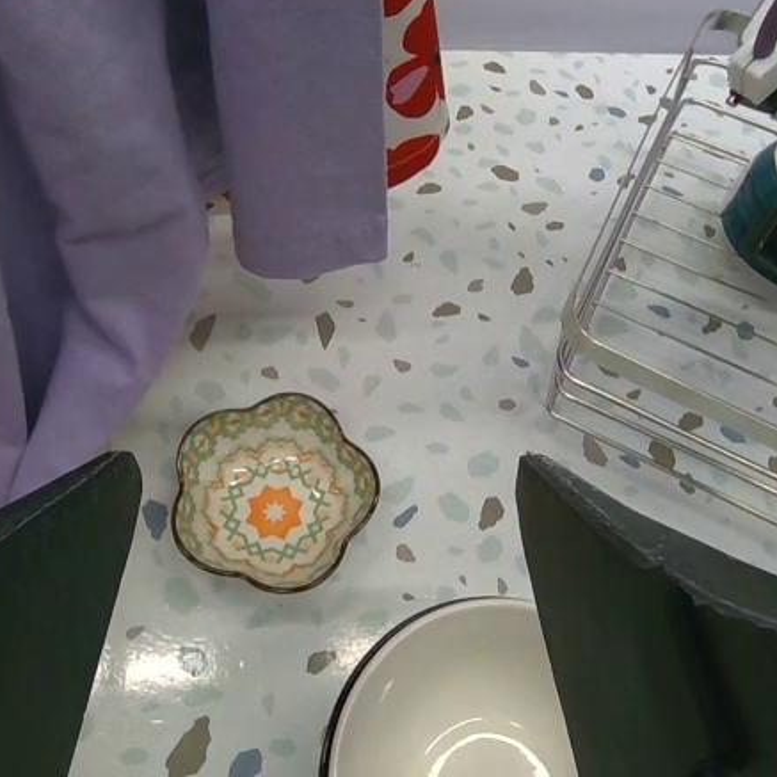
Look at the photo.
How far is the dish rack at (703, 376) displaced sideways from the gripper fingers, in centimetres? right: 22.1 centimetres
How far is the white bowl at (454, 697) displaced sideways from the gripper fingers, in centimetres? right: 4.2 centimetres
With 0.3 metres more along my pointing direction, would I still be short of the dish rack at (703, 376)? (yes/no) no
